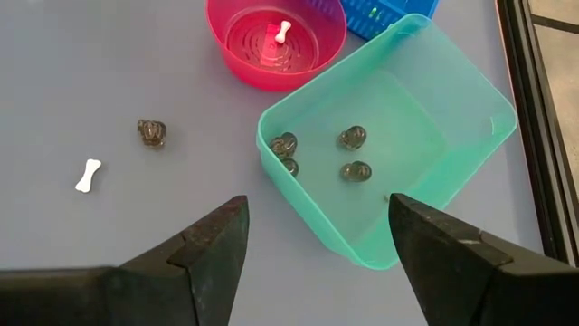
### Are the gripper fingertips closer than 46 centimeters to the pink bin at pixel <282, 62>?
Yes

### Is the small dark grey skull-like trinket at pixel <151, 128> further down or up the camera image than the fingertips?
Up

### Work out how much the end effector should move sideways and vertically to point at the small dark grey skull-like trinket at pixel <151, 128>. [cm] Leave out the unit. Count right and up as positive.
-11.7, 0.1

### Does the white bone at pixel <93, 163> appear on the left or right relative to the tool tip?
left

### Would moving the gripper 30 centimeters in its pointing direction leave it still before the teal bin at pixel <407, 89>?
No

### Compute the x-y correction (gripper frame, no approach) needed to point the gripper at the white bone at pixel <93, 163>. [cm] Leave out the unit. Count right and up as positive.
-15.8, -2.2

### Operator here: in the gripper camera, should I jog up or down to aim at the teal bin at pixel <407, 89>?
up

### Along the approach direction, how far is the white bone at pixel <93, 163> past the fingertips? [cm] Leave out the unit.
10.9

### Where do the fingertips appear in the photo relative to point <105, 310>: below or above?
Above

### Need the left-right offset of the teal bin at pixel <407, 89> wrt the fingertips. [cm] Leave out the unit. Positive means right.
11.0

